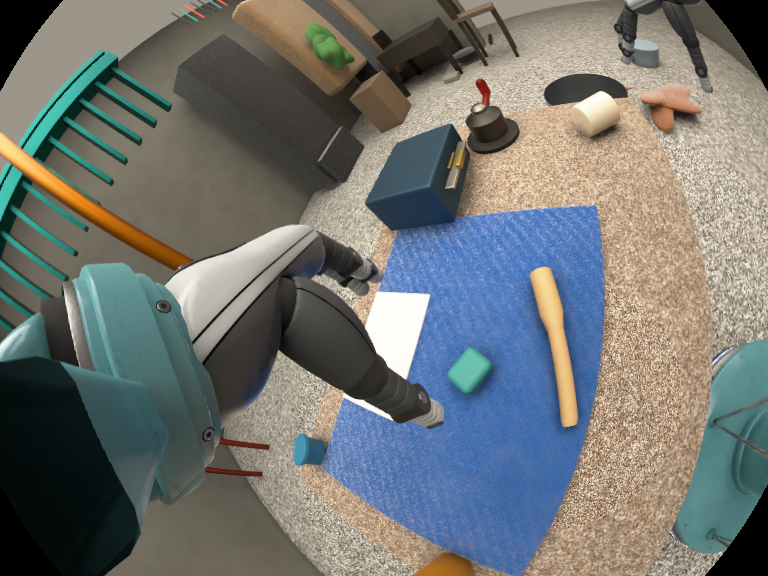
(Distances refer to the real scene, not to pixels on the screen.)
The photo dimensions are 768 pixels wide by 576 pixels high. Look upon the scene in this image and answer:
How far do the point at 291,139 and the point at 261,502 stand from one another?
2.591 metres

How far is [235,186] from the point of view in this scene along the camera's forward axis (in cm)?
187.1

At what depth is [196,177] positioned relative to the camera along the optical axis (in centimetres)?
160.2

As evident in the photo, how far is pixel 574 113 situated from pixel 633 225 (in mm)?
284

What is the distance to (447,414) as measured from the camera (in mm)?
361

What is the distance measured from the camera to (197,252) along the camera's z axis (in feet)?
5.513

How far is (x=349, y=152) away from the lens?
6.778 feet

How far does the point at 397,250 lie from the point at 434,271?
0.128m

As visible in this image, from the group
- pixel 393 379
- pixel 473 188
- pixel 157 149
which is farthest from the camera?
pixel 157 149

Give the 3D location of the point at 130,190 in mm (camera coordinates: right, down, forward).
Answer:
(-1921, -739, 1194)

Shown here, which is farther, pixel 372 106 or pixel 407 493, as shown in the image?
pixel 372 106

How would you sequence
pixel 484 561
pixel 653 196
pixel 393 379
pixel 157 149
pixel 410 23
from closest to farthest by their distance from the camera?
pixel 393 379
pixel 484 561
pixel 653 196
pixel 157 149
pixel 410 23

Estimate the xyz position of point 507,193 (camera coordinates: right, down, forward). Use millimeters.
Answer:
(256, -196, 472)

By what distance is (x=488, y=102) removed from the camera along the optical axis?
0.537 meters

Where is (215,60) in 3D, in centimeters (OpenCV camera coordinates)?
(-127.3, -171.9, 111.8)

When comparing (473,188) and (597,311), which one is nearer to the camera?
(597,311)

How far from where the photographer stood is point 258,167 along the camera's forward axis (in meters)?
2.007

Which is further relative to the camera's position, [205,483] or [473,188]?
[205,483]

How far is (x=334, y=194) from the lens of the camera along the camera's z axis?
6.889 feet

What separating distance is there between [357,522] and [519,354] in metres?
0.441

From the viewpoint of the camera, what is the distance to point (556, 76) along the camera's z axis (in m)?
1.023

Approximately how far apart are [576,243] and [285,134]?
2055 millimetres

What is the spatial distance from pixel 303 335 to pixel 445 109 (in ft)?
6.944
